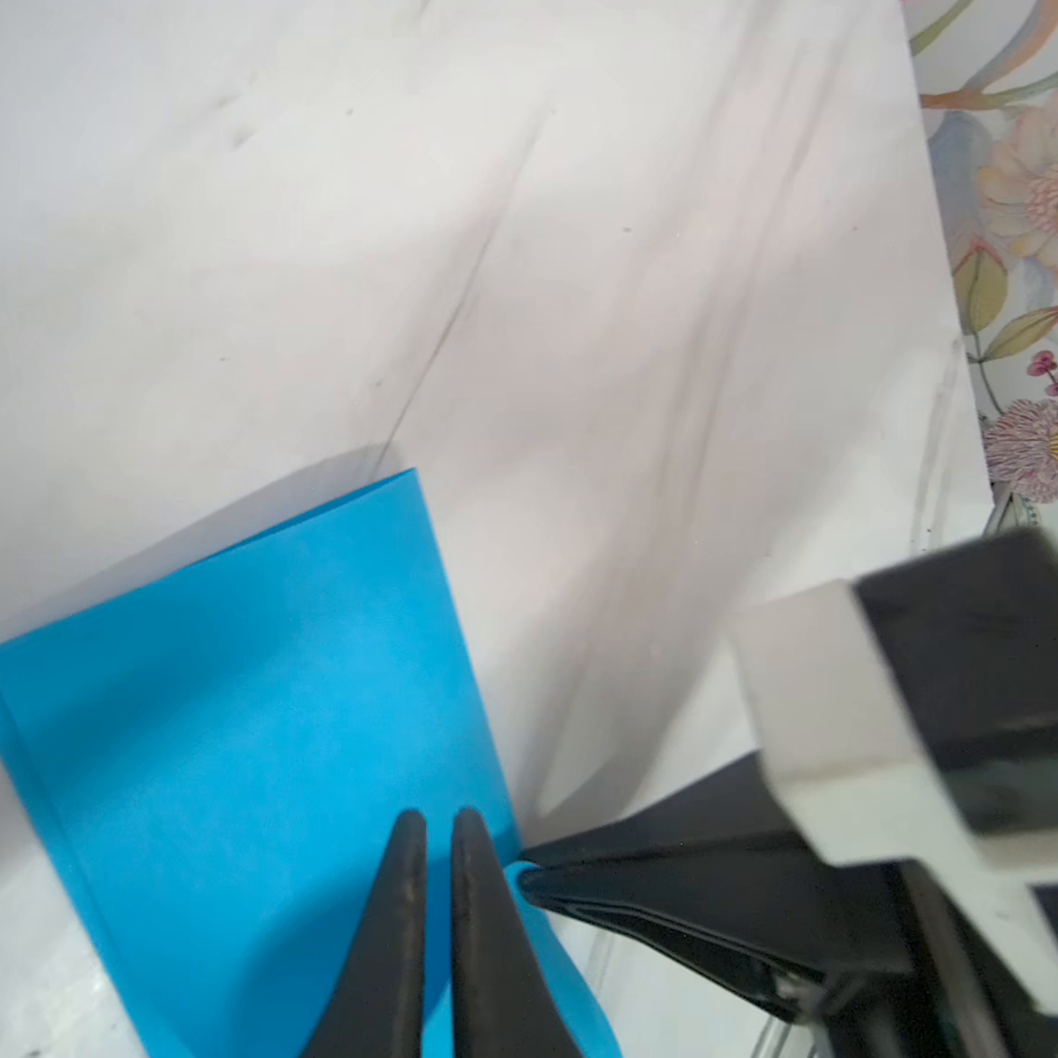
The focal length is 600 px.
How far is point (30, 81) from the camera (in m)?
0.11
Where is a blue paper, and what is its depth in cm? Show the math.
Pixel: (224, 723)
Endpoints: (79, 913), (490, 736)
Size in pixels = sqrt((490 - 79)^2 + (913 - 736)^2) = 447 px
Actual size ≈ 10.2 cm
Depth = focal length * actual size / size in pixels = 600 * 10.2 / 447 = 13.7 cm
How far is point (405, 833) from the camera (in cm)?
8.7
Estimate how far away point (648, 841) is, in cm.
15.6
